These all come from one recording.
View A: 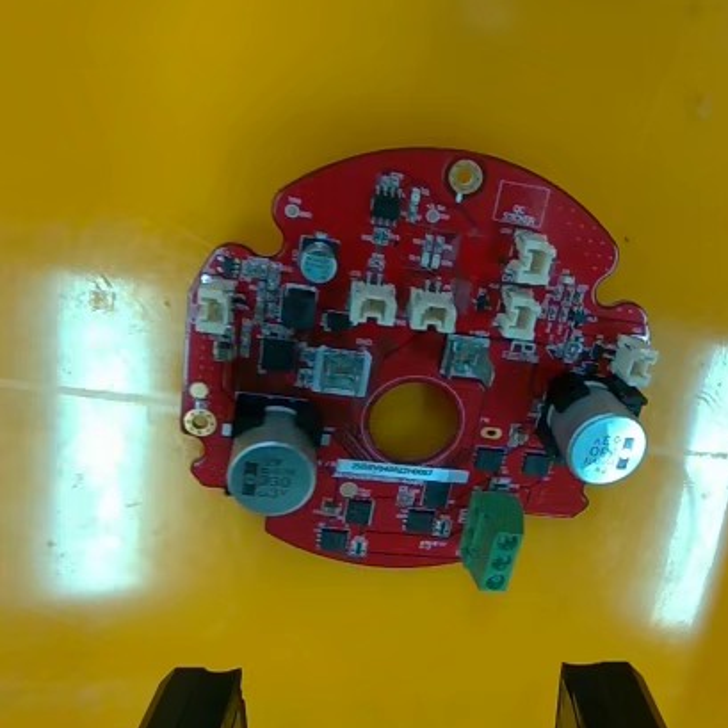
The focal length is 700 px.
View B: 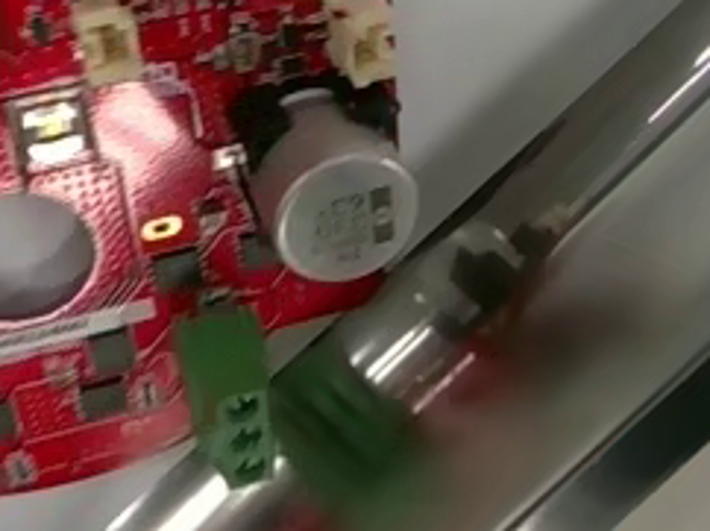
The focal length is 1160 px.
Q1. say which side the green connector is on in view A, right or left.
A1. right

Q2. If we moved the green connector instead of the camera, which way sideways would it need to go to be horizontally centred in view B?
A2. right

